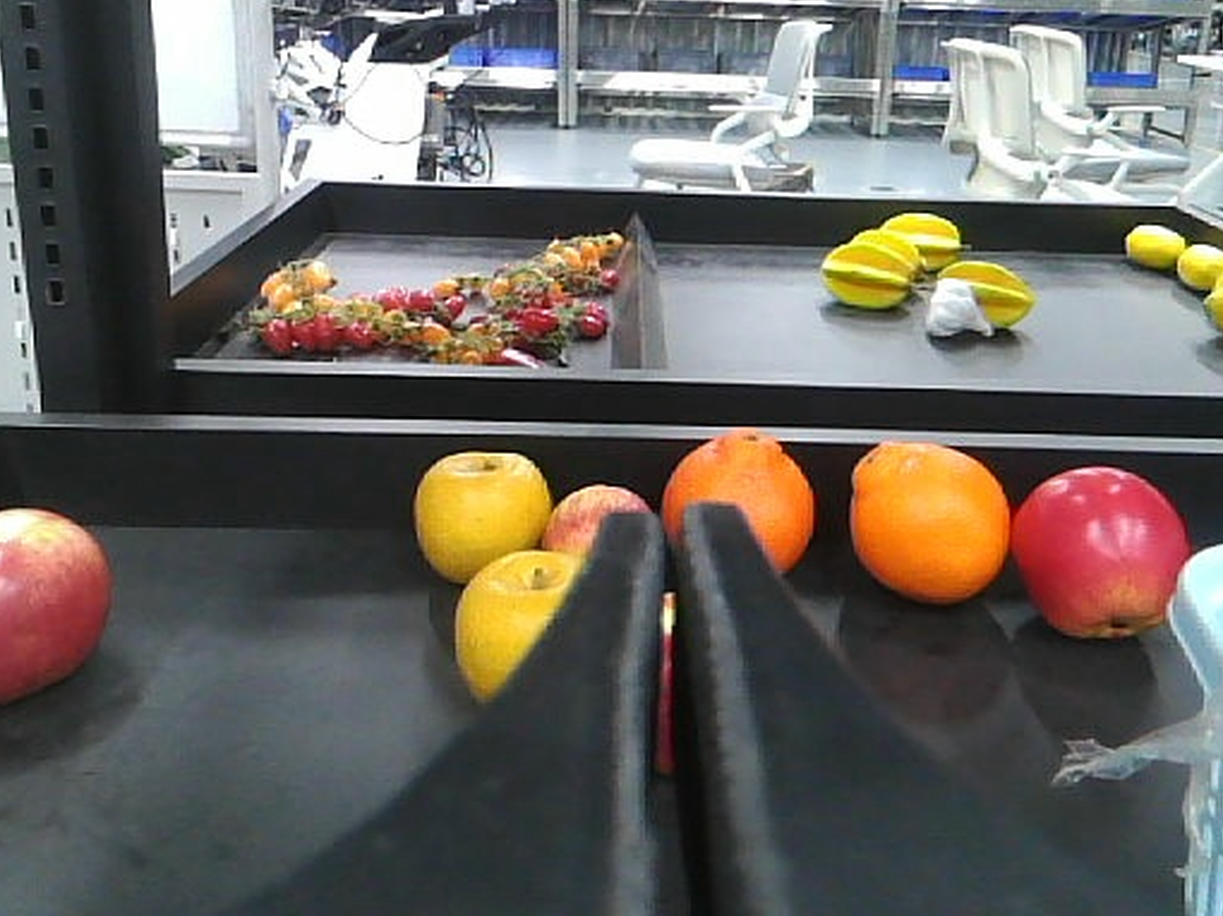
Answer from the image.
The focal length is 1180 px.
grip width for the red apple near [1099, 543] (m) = 0.092
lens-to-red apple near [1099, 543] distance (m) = 0.644
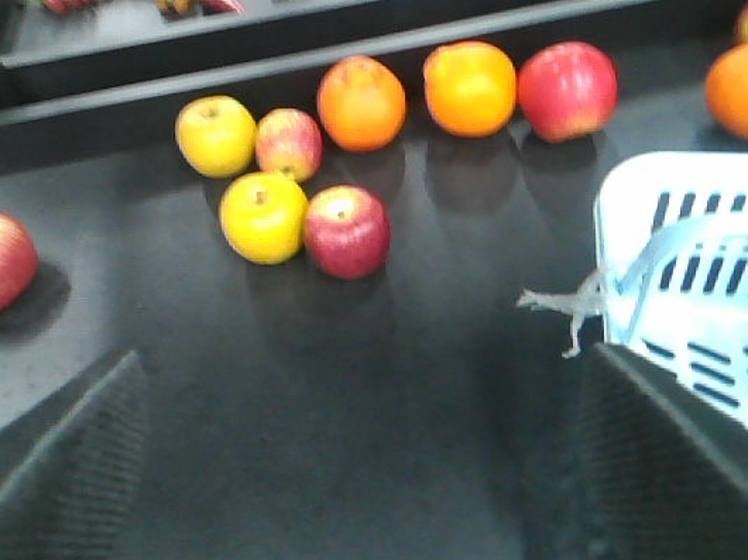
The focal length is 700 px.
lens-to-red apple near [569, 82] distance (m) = 0.658
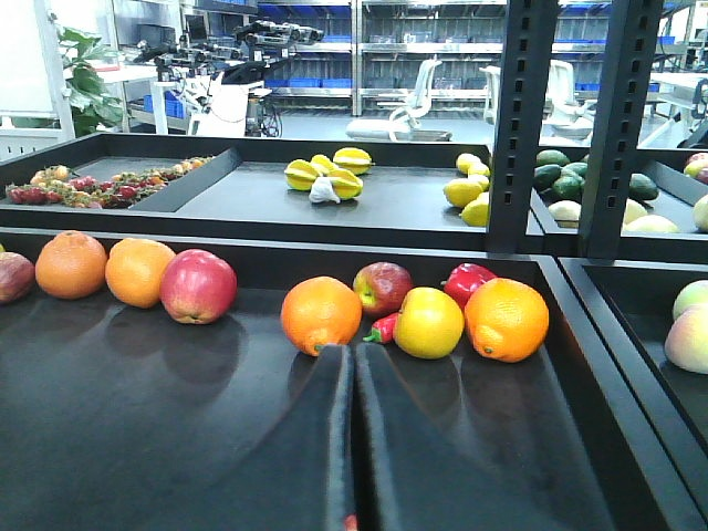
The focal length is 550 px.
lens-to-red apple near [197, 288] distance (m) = 0.671
